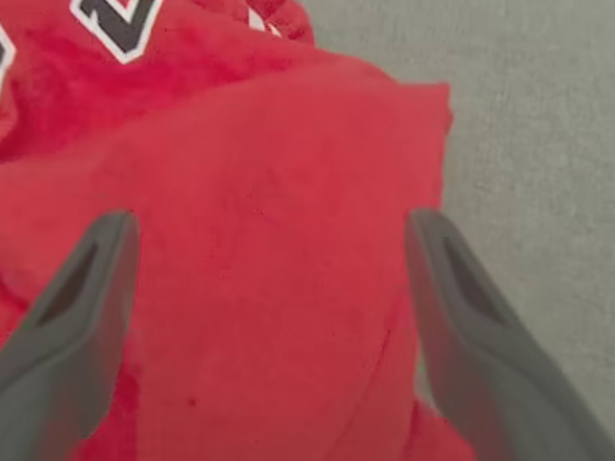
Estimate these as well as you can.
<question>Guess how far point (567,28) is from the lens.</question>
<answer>30.1 cm</answer>
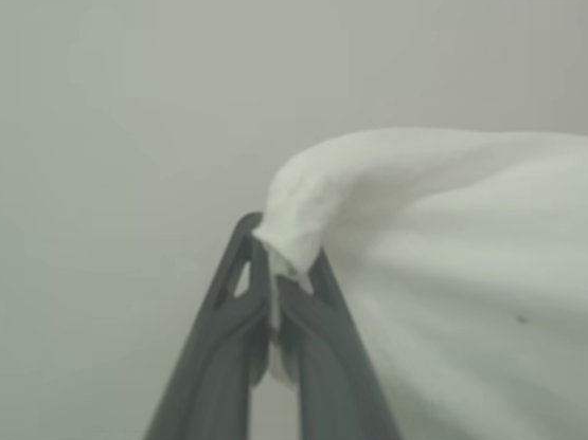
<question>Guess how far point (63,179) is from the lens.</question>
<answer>36.3 cm</answer>
